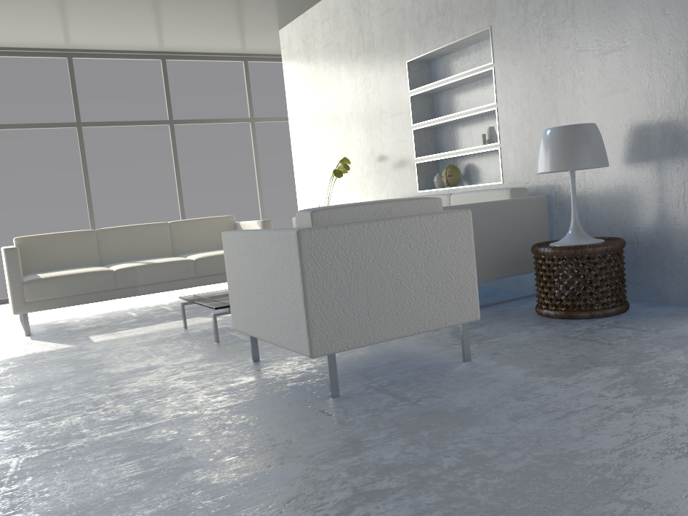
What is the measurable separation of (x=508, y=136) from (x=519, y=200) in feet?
1.85

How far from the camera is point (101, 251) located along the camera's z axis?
506 centimetres

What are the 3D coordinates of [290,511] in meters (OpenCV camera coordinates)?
(-0.12, 0.56, 1.43)

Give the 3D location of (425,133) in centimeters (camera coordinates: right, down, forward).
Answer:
(63, -96, 494)

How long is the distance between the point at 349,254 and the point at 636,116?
6.23 feet

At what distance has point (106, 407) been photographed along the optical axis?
2409 mm

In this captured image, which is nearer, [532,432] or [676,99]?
[532,432]

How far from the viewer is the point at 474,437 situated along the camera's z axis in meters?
1.74

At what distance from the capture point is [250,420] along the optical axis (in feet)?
6.84

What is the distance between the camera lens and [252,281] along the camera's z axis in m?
2.56

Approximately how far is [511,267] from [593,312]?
68 cm

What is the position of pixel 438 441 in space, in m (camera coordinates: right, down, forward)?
(0.26, 0.50, 1.74)

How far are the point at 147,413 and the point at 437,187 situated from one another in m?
3.13

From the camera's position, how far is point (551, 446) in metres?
1.63

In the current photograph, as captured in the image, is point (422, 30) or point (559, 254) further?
point (422, 30)

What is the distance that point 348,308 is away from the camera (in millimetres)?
2229

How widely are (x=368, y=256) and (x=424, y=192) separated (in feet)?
8.86

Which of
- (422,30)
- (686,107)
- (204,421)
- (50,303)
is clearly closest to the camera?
(204,421)

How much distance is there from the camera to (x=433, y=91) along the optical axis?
4.78m

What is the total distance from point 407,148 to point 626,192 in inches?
78.5

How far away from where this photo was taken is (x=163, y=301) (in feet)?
17.7

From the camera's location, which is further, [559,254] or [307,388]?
[559,254]

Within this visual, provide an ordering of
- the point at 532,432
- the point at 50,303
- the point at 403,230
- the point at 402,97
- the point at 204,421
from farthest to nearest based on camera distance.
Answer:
1. the point at 402,97
2. the point at 50,303
3. the point at 403,230
4. the point at 204,421
5. the point at 532,432
